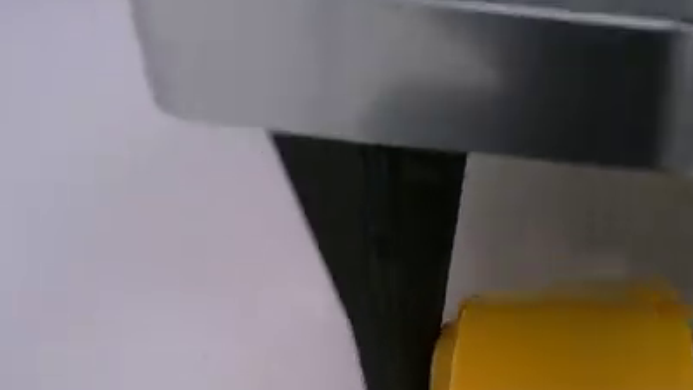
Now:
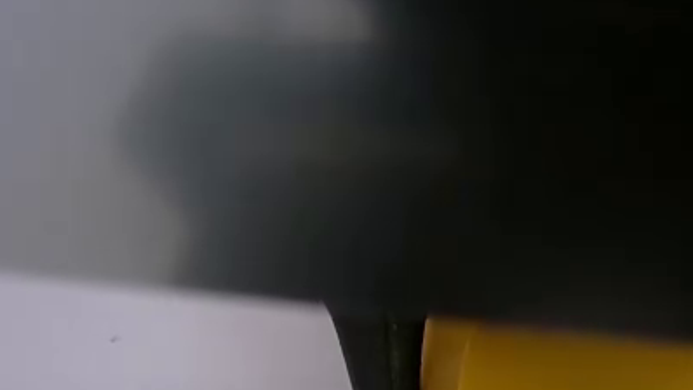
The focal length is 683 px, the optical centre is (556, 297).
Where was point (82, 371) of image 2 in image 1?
[193, 381]
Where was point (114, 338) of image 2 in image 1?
[221, 355]
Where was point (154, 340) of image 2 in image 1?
[253, 356]
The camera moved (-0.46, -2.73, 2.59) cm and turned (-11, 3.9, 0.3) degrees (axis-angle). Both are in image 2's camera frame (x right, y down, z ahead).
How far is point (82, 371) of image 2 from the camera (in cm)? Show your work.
Same point in image 1: (193, 381)
Lens distortion: small
With the camera's turn undone = (193, 381) rotated by (11, -3.9, -0.3) degrees = (133, 252)
Parallax in y = 252 − 371 = -119 px
Pixels from centre = 252 − 297 = -45 px
Depth = (focal length × move down − pixels from centre × move ahead) ÷ parallax = (683 × (-2.73) − (-45) × 2.59) ÷ (-119) = (-1864.59 − (-116.55)) ÷ (-119) = -1748.04 ÷ (-119) = 14.7 cm
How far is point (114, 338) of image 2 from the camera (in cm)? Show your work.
Same point in image 1: (221, 355)
Lens distortion: small
With the camera's turn undone = (221, 355) rotated by (11, -3.9, -0.3) degrees = (160, 225)
Parallax in y = 225 − 338 = -113 px
Pixels from centre = 225 − 297 = -72 px
Depth = (focal length × move down − pixels from centre × move ahead) ÷ parallax = (683 × (-2.73) − (-72) × 2.59) ÷ (-113) = (-1864.59 − (-186.48)) ÷ (-113) = -1678.11 ÷ (-113) = 14.9 cm
